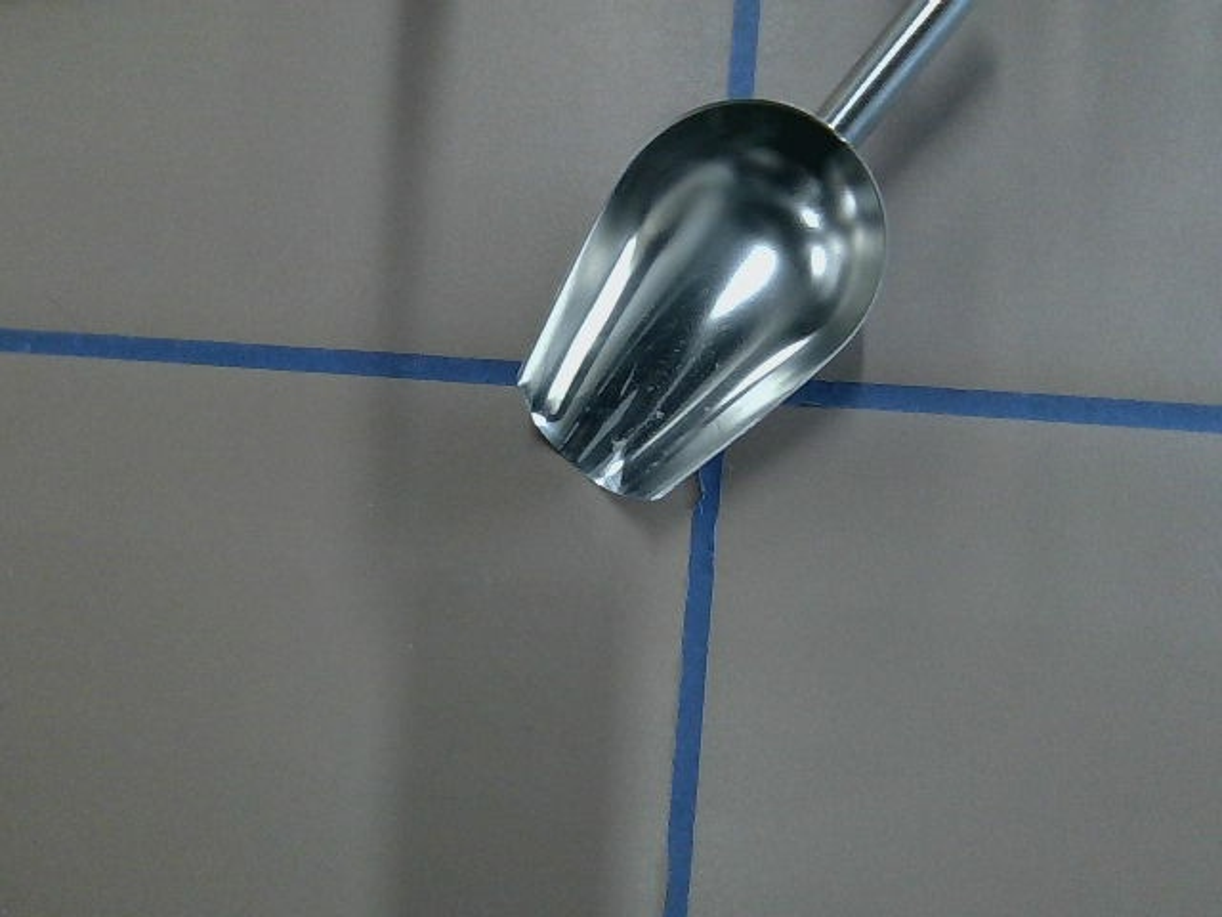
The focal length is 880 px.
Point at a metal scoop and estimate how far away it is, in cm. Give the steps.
Position in the image: (716, 287)
Endpoints: (635, 159), (876, 295)
Size in the image = √((876 − 635)² + (295 − 159)²) = 277 px
Actual size ≈ 9.4 cm
Depth = focal length × actual size / size in the image = 880 × 9.4 / 277 = 29.9 cm
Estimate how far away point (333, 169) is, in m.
0.356
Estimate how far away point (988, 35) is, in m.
0.328
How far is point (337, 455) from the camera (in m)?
0.354
